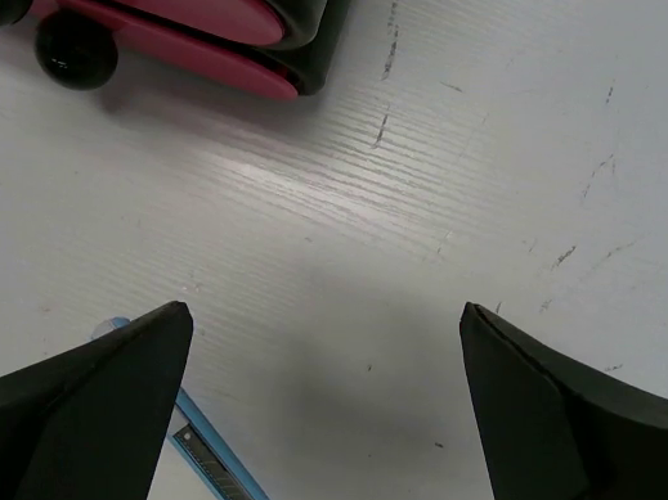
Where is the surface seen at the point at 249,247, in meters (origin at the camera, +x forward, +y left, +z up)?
(0.243, 0.040, 0.001)

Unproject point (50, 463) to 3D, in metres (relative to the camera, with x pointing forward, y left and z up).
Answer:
(0.081, 0.045, -0.034)

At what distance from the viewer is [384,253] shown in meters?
0.241

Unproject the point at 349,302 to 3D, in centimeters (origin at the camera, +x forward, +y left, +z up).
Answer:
(24.2, -0.8, -2.5)

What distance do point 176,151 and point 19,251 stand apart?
9.1 cm

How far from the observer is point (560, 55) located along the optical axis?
0.236 metres

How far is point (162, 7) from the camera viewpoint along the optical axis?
167 mm

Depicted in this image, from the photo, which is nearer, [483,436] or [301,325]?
[483,436]

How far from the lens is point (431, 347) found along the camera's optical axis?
0.242 metres

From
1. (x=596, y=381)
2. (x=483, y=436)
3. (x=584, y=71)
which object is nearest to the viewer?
(x=596, y=381)

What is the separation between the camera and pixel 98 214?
0.244 metres

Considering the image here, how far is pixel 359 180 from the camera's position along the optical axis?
24.0 cm

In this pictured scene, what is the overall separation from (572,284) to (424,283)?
0.236 feet

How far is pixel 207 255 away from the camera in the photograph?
243 mm

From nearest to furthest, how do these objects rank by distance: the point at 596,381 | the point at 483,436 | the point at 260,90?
1. the point at 596,381
2. the point at 483,436
3. the point at 260,90

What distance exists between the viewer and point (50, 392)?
83mm

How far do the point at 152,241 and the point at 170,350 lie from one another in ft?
0.397

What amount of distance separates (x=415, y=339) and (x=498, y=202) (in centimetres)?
7.7

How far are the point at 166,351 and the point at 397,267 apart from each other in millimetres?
134

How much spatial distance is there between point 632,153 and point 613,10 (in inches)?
2.67

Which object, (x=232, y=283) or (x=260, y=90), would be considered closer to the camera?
(x=260, y=90)

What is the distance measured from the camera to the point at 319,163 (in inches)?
9.46

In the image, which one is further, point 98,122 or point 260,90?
point 98,122
